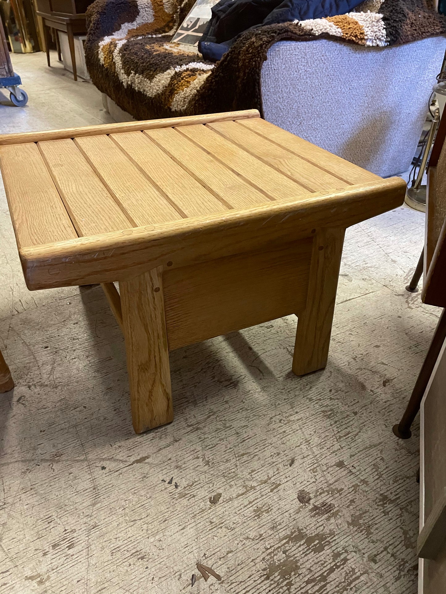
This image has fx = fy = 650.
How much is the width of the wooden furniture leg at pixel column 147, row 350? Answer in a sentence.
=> A grasp on the wooden furniture leg at pixel column 147, row 350 requires a jaw opening of about 7.3 cm.
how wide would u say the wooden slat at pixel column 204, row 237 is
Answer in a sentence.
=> The wooden slat at pixel column 204, row 237 has a width of 6.6 cm.
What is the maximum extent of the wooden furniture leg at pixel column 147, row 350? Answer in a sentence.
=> Tip to tip, the wooden furniture leg at pixel column 147, row 350 measures about 27.6 cm.
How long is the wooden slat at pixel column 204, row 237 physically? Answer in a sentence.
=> The true length of the wooden slat at pixel column 204, row 237, not its pixel size, is 63.9 cm.
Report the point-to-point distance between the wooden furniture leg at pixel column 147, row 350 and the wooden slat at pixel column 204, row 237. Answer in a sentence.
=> The straight-line distance between the wooden furniture leg at pixel column 147, row 350 and the wooden slat at pixel column 204, row 237 is 23.9 cm.
